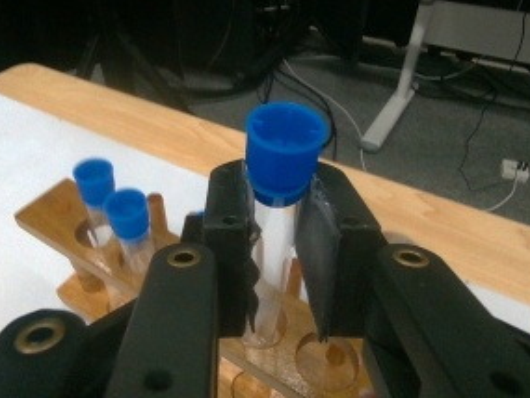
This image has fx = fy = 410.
If you push the blue-capped test tube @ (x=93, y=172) toward the centre of the photo, on which side of it are you, left or right? Left
Would turning the camera to the right make the blue-capped test tube drift toward the edge of the frame? Yes
